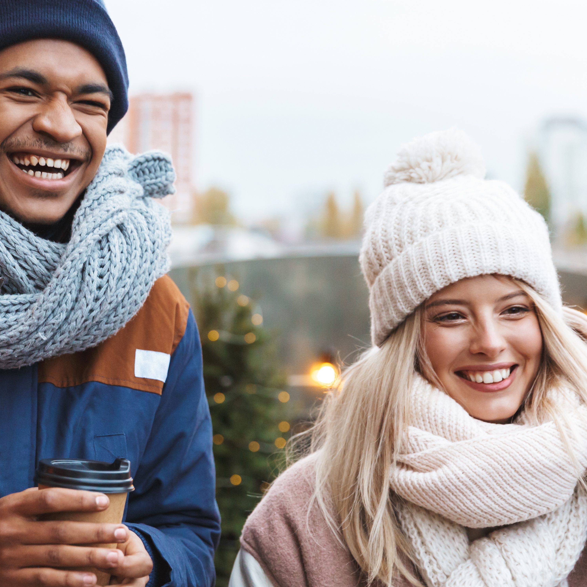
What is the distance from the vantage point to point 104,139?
1311mm

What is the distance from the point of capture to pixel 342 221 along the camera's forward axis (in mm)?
6624

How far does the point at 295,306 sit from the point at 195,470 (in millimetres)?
4986

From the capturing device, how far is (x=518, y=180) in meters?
6.35

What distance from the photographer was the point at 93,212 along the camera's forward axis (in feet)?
4.14

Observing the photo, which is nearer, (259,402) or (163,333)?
(163,333)

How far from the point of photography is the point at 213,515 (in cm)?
141

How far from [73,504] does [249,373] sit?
94.1 inches

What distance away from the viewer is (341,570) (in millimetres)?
1363

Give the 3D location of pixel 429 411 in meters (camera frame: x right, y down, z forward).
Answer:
(0.25, 0.21, 1.42)

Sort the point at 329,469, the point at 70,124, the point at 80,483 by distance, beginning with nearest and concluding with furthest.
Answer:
1. the point at 80,483
2. the point at 70,124
3. the point at 329,469

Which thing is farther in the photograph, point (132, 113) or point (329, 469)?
point (132, 113)

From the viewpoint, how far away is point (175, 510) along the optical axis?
1.36 m

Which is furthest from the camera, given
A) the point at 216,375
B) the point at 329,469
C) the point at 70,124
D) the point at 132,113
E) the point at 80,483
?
the point at 132,113

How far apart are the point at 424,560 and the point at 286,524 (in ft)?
0.82

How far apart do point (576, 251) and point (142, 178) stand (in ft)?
18.9

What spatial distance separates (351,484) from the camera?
4.71ft

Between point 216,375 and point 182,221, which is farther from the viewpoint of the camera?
point 182,221

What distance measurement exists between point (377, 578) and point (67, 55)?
1.04 m

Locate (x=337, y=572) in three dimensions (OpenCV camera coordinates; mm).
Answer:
(76, 487, 1360)

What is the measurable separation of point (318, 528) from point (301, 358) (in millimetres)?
4954

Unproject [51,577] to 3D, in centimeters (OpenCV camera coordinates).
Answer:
(-31, 36, 99)

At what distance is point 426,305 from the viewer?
1.45 meters
